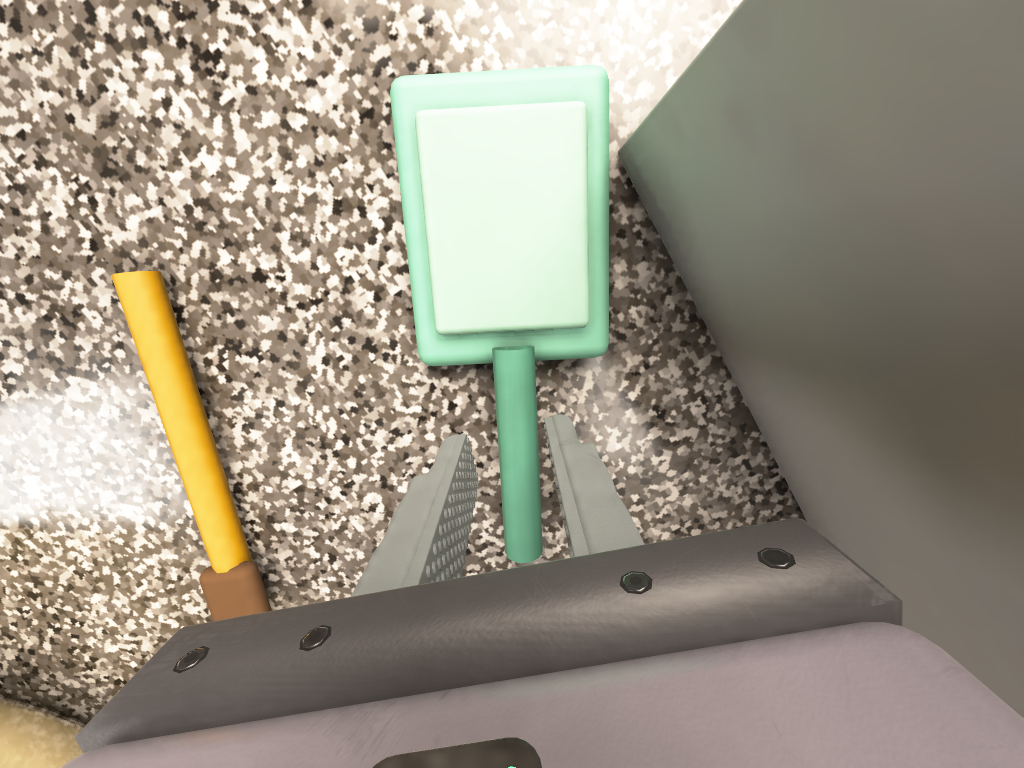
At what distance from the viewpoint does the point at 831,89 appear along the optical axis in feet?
0.294

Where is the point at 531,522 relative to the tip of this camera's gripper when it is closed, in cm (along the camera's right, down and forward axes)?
(1.1, 4.7, 4.6)

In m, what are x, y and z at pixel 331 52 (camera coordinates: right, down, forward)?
(-0.088, -0.161, 0.202)

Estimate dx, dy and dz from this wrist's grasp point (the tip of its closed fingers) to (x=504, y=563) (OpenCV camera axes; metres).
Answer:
(-0.004, 0.087, 0.087)

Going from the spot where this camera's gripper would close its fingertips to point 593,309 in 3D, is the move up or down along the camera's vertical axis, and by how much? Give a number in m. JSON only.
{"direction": "up", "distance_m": 0.068}

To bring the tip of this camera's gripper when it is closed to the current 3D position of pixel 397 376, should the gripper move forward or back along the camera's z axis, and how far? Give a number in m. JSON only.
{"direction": "forward", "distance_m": 0.057}

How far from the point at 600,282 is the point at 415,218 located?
98 millimetres

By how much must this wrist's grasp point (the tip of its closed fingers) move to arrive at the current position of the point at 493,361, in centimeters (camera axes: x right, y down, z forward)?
(-0.9, -4.1, 3.4)

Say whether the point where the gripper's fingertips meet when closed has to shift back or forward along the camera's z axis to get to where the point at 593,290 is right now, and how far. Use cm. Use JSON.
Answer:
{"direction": "forward", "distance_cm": 3.1}

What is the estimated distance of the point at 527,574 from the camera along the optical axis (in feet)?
0.227

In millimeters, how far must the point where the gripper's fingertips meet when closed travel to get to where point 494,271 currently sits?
88

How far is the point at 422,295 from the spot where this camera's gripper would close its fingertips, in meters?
0.093

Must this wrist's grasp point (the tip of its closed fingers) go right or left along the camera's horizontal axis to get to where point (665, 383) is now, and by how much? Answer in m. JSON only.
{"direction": "right", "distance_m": 0.090}

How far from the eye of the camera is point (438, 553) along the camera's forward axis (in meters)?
0.106

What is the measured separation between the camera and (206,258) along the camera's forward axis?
22.5cm

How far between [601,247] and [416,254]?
0.093 metres

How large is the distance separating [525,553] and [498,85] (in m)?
0.236

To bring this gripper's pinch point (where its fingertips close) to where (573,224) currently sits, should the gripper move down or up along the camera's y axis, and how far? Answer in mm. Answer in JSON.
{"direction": "up", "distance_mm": 106}

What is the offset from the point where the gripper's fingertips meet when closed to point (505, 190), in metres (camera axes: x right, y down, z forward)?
(-0.002, -0.121, 0.014)

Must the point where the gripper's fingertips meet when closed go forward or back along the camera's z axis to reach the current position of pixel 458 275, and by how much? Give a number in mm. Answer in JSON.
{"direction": "forward", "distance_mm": 23}
